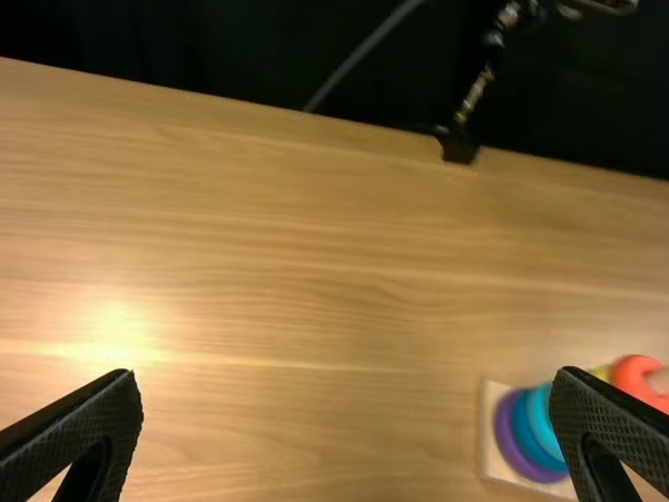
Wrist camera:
Along the camera's viewing axis, the spot at x=629, y=29 is 620 millimetres out.
A straight line from the spot at x=227, y=308 to the spot at x=387, y=449 would be 188 millimetres long.
The range from the camera to the spot at x=78, y=435 is 66 millimetres.
Going straight from the spot at x=127, y=287 to the spot at x=269, y=440 covers 185 millimetres.
Looking at the spot at x=472, y=293 and the spot at x=127, y=287, the camera sits closer to the spot at x=127, y=287.
In camera coordinates, the spot at x=387, y=449 has a depth of 370 millimetres.
Measured in 3D, the distance from the spot at x=629, y=29 to the spot at x=472, y=293 is 482 millimetres.
